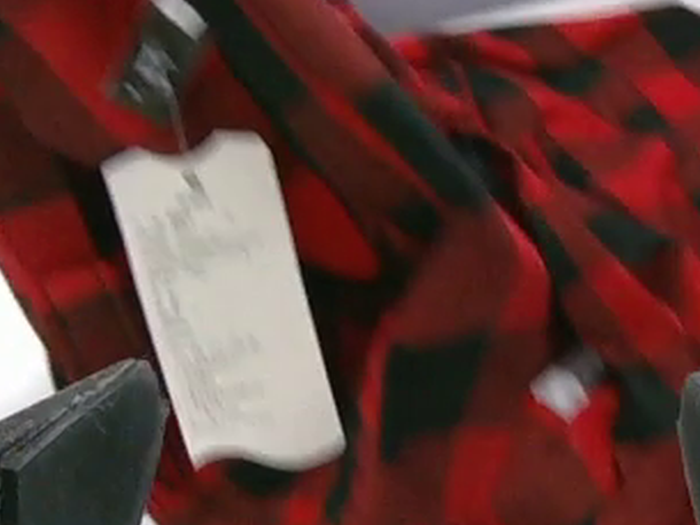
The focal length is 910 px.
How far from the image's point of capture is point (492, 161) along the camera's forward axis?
1.253ft

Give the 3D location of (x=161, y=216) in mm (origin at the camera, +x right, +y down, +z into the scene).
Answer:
(-51, -13, 256)

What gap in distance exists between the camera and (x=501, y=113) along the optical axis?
48.1 cm

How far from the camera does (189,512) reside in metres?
0.285

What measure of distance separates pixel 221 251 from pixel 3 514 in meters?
0.156

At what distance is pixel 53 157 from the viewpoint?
27.6cm

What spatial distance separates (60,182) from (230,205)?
2.63 inches

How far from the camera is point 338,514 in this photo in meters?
0.260

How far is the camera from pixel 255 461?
0.276 metres

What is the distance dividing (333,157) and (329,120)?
0.049ft

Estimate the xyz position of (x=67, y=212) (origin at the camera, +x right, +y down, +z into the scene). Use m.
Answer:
(-0.087, -0.016, 0.292)

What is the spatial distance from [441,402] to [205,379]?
2.77 inches

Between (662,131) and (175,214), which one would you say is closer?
(175,214)

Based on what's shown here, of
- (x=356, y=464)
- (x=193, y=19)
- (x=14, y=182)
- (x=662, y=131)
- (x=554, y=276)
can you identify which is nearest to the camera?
(x=193, y=19)

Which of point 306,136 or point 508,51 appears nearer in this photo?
point 306,136

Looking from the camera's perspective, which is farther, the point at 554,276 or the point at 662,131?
the point at 662,131

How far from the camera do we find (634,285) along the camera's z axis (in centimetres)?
34.2

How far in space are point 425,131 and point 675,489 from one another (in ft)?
0.567

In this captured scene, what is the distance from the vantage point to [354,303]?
26.5cm

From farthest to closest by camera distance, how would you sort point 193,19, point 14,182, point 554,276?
point 554,276 > point 14,182 > point 193,19

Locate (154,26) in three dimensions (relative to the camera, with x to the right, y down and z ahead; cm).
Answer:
(-4.8, -5.9, 23.2)

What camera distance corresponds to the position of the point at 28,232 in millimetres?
292
